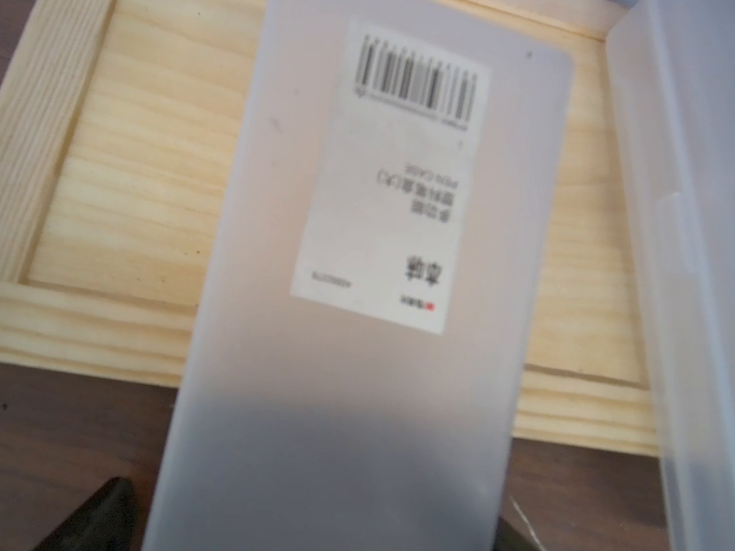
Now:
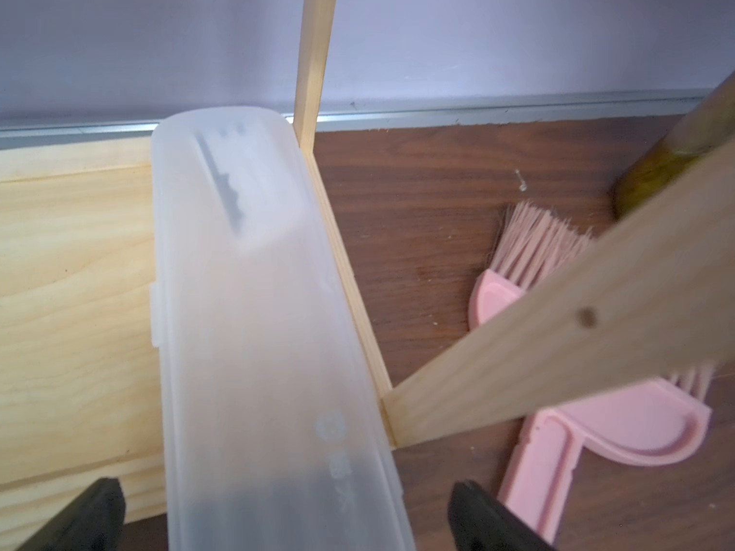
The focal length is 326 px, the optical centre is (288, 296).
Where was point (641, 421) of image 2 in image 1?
out of view
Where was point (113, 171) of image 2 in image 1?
[545, 26]
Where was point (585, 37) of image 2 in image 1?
out of view
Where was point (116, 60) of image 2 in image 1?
out of view
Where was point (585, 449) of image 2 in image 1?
out of view
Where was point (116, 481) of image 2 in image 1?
on the gripper
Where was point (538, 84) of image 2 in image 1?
out of view
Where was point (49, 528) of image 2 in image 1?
on the gripper
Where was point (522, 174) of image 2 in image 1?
out of view
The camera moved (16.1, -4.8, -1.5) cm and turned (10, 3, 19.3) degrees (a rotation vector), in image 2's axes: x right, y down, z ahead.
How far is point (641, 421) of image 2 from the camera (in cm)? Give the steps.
Same point in image 1: out of view, so can't triangulate
Depth by eye ≈ 15.9 cm
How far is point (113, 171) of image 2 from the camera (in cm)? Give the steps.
Same point in image 1: (545, 26)
Lens distortion: small, but non-square pixels can throw off triangulation
Depth by eye ≈ 17.9 cm
